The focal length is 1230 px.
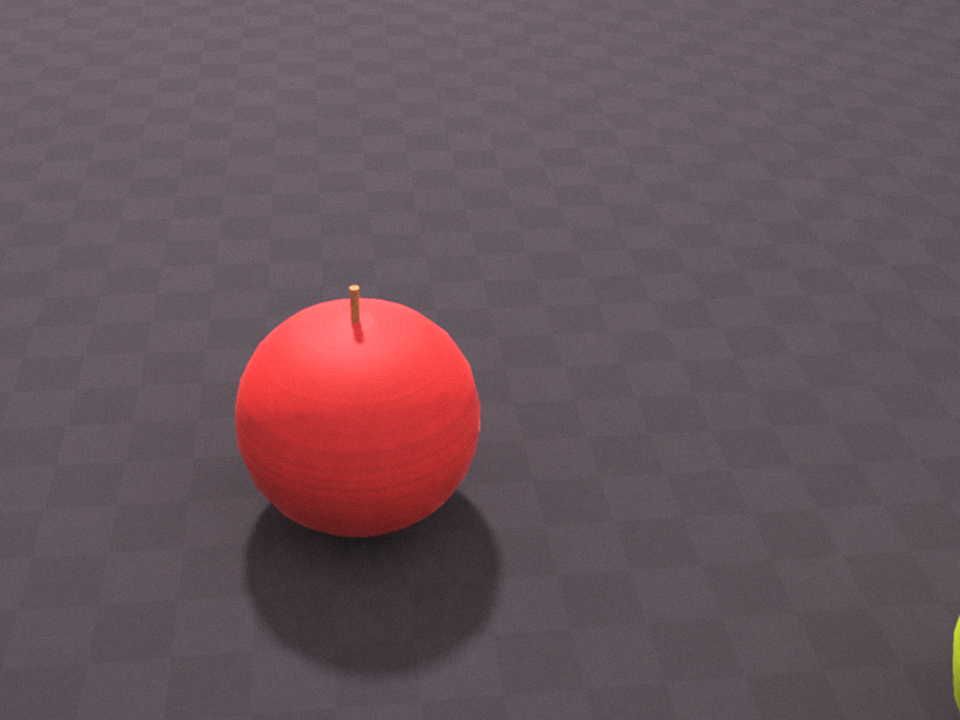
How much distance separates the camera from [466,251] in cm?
49.2

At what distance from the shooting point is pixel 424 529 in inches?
13.87

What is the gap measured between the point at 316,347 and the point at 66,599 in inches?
3.72

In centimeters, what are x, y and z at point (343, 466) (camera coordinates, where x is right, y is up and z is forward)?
(-3.5, -2.7, 31.2)

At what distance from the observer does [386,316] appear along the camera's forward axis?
331 mm

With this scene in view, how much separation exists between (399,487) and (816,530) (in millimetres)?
125

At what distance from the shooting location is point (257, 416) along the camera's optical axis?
0.320 metres

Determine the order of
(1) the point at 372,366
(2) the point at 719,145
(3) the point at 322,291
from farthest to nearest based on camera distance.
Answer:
(2) the point at 719,145 > (3) the point at 322,291 > (1) the point at 372,366

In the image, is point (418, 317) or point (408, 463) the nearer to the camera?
point (408, 463)

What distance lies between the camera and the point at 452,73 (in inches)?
25.95

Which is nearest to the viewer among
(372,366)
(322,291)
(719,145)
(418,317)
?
(372,366)

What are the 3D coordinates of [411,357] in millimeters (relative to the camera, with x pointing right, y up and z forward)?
(-18, 1, 321)

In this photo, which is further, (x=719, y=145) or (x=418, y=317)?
(x=719, y=145)

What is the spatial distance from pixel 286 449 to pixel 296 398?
13 millimetres

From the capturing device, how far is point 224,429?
390 mm

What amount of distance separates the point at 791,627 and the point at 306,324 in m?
0.151

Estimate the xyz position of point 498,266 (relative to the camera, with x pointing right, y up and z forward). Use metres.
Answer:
(0.007, 0.037, 0.483)

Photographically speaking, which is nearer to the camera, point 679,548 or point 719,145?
point 679,548

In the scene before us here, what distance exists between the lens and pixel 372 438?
311mm

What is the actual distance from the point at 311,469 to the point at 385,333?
4.0 centimetres

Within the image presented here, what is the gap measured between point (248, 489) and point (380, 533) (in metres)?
0.054

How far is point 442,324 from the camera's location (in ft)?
1.462

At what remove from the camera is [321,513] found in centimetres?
32.2
